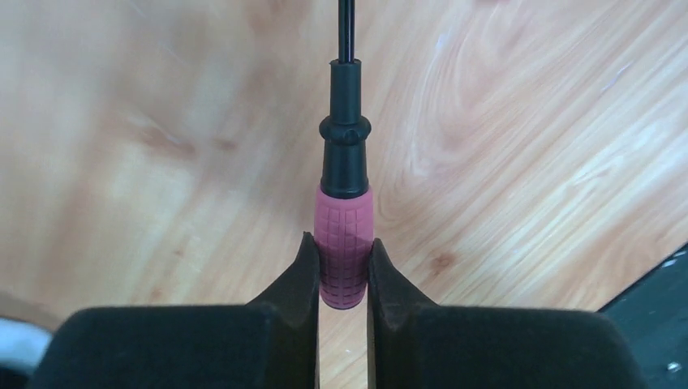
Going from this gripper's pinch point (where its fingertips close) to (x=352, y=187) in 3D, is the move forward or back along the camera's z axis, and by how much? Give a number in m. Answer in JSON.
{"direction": "back", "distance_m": 0.034}

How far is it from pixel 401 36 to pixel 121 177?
0.522 ft

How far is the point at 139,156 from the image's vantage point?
179mm

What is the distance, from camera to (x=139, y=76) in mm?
162

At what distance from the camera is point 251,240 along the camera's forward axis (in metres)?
0.203

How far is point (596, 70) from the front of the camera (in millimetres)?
167

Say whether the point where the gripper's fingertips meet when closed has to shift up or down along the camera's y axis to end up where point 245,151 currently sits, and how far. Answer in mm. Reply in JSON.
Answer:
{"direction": "up", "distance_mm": 42}

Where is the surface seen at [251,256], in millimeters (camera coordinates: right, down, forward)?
(-58, 35, 208)

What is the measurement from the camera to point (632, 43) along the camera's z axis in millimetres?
161

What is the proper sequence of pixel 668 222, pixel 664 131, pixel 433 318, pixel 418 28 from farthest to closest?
pixel 668 222 → pixel 664 131 → pixel 418 28 → pixel 433 318

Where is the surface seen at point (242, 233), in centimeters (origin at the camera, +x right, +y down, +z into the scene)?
(-6.1, 2.0, 20.1)

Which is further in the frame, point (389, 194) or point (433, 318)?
point (389, 194)

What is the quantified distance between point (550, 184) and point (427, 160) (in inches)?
2.82

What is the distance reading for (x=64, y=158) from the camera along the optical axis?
17.8cm

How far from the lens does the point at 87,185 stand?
0.608ft

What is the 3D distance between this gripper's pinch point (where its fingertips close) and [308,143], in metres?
0.058

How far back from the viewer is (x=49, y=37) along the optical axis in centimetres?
15.4

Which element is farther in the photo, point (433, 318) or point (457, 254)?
point (457, 254)

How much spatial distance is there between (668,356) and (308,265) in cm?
29.4

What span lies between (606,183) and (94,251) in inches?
11.63

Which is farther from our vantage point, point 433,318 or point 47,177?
point 47,177

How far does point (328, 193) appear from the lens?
11.8 cm

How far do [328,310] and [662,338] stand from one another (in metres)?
0.291

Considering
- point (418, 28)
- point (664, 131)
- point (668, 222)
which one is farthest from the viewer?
point (668, 222)

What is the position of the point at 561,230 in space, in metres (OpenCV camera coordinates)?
(0.125, 0.019, 0.206)

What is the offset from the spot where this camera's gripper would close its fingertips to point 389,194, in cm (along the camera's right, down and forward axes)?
(2.2, -2.1, 4.3)

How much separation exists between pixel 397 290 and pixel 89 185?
0.596 ft
